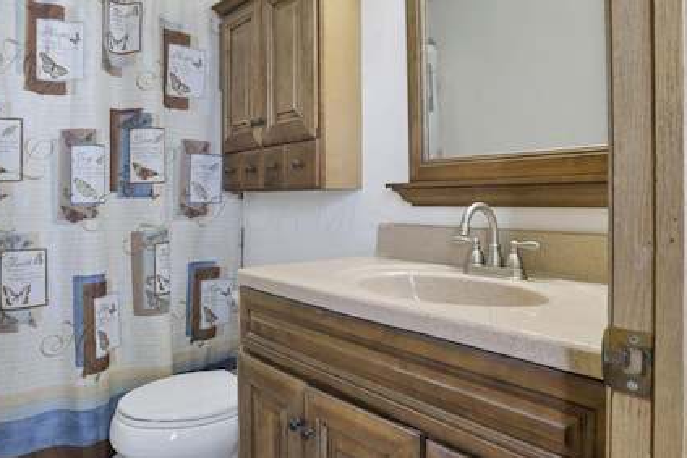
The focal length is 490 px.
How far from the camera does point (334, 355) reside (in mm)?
1047

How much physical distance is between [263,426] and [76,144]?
1.17m

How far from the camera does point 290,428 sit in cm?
113

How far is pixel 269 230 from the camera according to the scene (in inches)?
82.8

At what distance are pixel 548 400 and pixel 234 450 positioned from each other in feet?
3.72

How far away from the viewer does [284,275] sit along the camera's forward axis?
122 centimetres

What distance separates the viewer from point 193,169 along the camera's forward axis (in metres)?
1.99

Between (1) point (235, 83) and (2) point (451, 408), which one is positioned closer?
(2) point (451, 408)

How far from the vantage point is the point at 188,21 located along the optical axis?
1.94 metres

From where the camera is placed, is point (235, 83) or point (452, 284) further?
point (235, 83)

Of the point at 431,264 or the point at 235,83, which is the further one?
the point at 235,83

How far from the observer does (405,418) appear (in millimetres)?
923

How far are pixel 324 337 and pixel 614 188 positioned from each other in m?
0.72

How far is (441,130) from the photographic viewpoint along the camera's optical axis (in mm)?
1491

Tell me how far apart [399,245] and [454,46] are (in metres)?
0.62

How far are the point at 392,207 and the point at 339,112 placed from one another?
37 centimetres

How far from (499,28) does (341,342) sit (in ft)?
3.13

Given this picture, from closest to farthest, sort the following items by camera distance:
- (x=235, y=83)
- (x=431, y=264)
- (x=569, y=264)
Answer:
1. (x=569, y=264)
2. (x=431, y=264)
3. (x=235, y=83)

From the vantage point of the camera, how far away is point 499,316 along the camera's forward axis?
2.74ft

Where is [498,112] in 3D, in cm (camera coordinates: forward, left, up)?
(137, -42, 32)

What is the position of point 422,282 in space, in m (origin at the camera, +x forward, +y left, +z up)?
(1.36, -0.21, -0.14)

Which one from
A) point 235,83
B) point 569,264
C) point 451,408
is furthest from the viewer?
point 235,83

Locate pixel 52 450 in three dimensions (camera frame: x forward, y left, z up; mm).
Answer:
(1666, 1048, -799)
